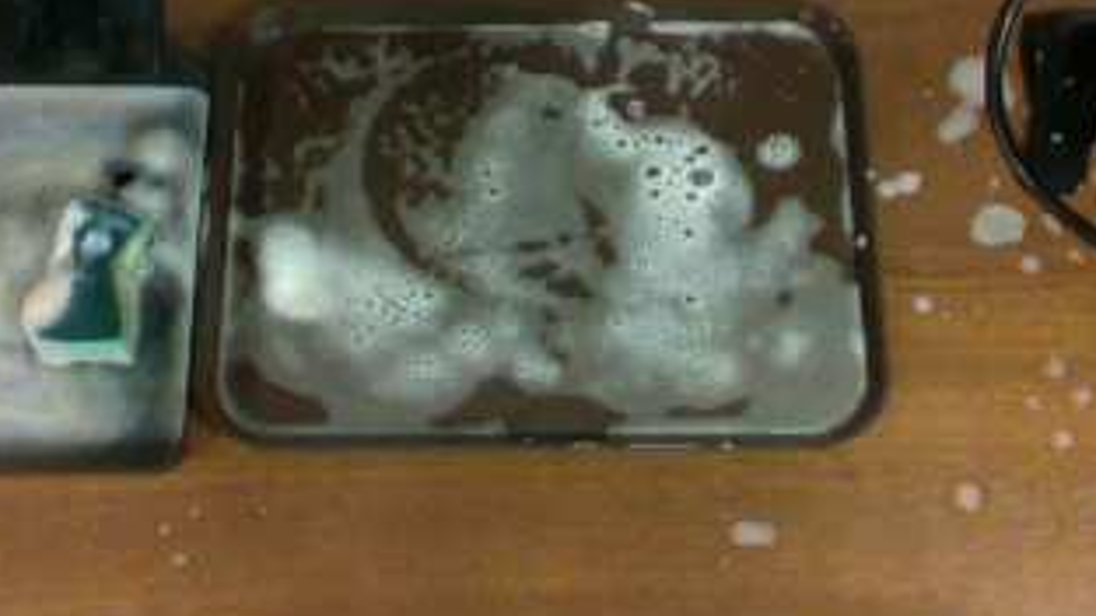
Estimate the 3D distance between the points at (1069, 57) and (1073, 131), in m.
0.027
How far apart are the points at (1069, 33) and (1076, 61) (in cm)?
1.1
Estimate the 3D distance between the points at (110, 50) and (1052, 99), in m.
0.393
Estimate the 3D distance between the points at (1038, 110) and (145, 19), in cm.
37.4
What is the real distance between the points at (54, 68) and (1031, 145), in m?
0.396
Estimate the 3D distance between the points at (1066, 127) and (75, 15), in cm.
39.8
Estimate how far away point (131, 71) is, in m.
0.698
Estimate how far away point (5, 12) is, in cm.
61.8
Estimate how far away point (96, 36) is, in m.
0.674
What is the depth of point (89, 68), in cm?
67.7
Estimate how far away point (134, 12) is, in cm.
69.2
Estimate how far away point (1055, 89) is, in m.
0.527
